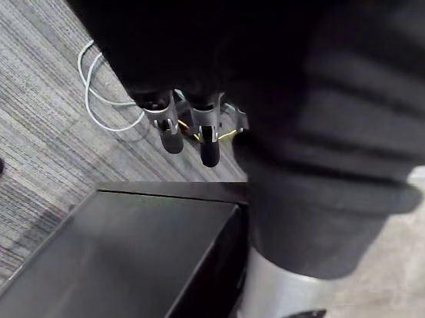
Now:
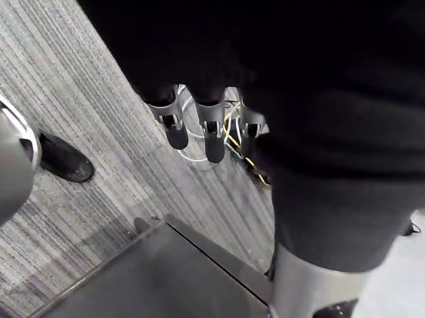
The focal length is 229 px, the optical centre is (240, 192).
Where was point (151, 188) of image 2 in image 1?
[78, 170]
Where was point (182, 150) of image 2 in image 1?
[104, 123]
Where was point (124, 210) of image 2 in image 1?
[54, 200]
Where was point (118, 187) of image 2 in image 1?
[39, 176]
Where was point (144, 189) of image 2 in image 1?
[70, 172]
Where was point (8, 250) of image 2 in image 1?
out of view
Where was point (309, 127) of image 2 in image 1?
on the gripper
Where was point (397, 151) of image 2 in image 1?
on the gripper
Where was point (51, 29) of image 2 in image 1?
out of view
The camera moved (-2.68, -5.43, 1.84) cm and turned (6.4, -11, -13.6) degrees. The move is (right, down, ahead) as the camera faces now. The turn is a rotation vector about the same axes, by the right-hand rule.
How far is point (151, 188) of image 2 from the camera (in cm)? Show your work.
In image 1: (78, 170)
Lens distortion: small
Corrected for the turn = (78, 170) rotated by (-6.4, 11, 13.6) degrees = (143, 168)
Parallax in y = 168 - 188 = -20 px
Pixels from centre = 168 - 192 = -24 px
Depth = (focal length * move down - pixels from centre * move ahead) / parallax = (229 * (-5.43) - (-24) * 1.84) / (-20) = (-1243.47 - (-44.16)) / (-20) = -1199.31 / (-20) = 60.0 cm
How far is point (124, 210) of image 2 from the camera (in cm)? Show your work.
In image 1: (54, 200)
Lens distortion: small
Corrected for the turn = (54, 200) rotated by (-6.4, 11, 13.6) degrees = (118, 189)
Parallax in y = 189 - 210 = -21 px
Pixels from centre = 189 - 192 = -3 px
Depth = (focal length * move down - pixels from centre * move ahead) / parallax = (229 * (-5.43) - (-3) * 1.84) / (-21) = (-1243.47 - (-5.52)) / (-21) = -1237.95 / (-21) = 59.0 cm
